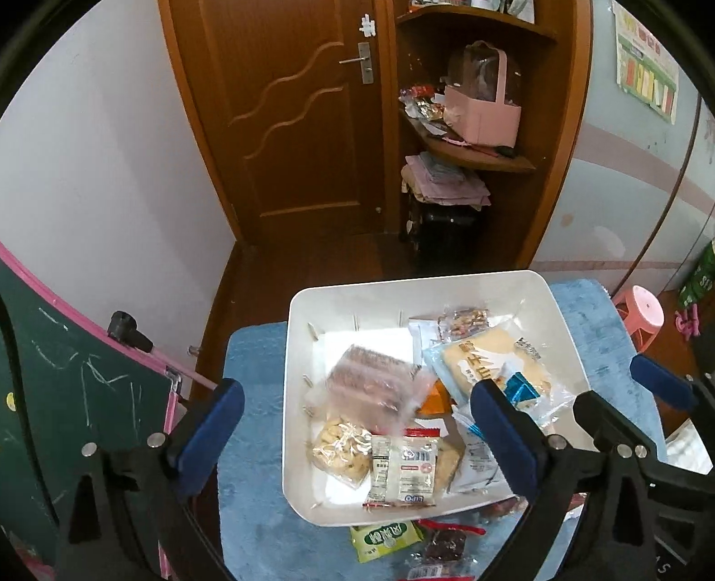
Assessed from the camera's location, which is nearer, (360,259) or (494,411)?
(494,411)

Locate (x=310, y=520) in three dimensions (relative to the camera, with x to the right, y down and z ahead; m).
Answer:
(-0.039, 0.191, 0.171)

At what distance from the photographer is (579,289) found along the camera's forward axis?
1.240 ft

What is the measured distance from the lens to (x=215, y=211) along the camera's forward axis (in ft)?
4.039

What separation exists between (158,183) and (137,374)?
2.455ft

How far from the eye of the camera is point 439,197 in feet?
2.973

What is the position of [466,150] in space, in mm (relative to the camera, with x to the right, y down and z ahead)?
(302, -392, 659)

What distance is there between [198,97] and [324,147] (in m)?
0.642

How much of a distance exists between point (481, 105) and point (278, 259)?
1204 millimetres

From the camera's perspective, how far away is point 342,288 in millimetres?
308

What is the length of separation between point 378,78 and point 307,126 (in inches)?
14.49

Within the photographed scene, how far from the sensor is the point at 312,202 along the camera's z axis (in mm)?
1358

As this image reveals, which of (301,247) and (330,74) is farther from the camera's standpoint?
(301,247)

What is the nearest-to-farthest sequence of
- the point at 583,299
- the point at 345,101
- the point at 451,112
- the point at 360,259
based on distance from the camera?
the point at 583,299, the point at 451,112, the point at 345,101, the point at 360,259

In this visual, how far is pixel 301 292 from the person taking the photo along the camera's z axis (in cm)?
30.2

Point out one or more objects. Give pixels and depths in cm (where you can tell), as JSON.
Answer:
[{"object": "wooden door", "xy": [293, 110], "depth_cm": 97.7}, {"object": "green chalkboard", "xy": [61, 404]}, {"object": "pale yellow packet", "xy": [487, 359], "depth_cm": 26.6}, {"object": "white bin", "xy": [528, 298], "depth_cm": 32.1}]

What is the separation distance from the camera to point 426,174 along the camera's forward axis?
3.216 ft

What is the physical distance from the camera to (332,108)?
98.4cm
